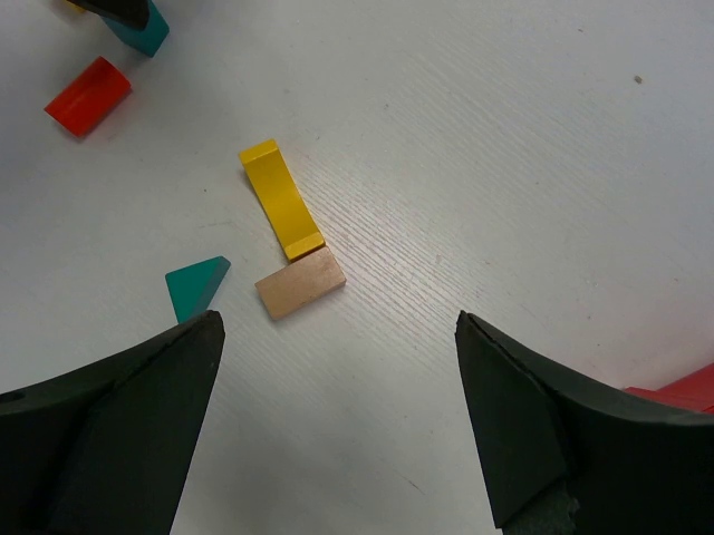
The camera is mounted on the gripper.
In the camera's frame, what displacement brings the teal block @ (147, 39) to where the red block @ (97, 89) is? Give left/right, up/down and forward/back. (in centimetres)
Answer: 2.7 centimeters left, 3.8 centimeters down, 1.0 centimeters back
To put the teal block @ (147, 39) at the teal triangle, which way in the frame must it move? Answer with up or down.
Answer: down
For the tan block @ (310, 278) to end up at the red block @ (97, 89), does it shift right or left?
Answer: left
